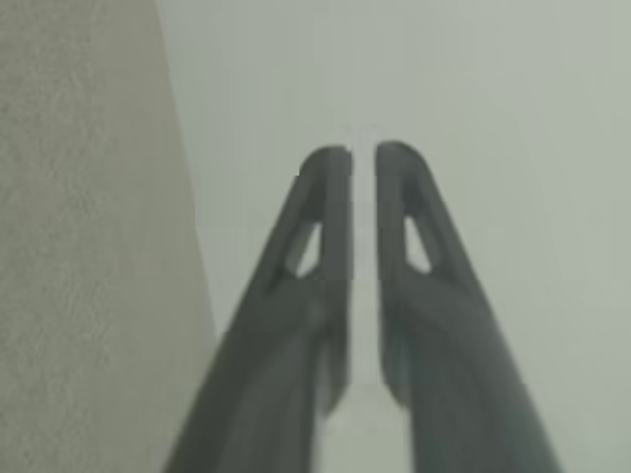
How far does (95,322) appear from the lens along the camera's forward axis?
317mm

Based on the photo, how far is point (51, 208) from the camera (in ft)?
0.91

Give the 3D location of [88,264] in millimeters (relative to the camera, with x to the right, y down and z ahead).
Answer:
(-82, 9, 306)

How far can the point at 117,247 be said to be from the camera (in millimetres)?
331

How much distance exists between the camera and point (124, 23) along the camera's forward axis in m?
0.32

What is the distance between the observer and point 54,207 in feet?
0.91

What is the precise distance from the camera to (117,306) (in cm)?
33.6

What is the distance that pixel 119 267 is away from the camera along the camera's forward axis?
1.103 ft

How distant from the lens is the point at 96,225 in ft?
1.02

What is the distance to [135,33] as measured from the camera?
1.083 feet
